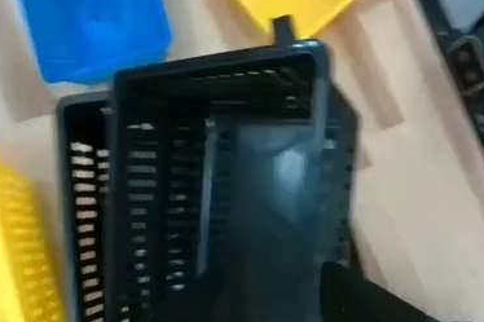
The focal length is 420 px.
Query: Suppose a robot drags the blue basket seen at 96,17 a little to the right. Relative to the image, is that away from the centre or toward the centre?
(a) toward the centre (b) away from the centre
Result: (a)
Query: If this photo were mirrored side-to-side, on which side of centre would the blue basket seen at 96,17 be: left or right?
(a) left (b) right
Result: (b)
